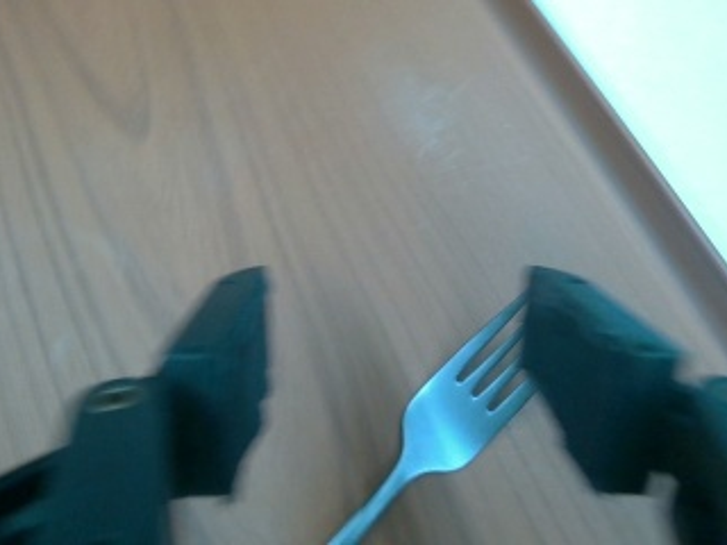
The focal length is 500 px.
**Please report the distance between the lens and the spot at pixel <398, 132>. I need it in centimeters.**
17.7

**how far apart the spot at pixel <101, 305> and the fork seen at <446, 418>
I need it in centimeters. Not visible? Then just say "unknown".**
11.3

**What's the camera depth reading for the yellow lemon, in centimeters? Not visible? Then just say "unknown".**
unknown

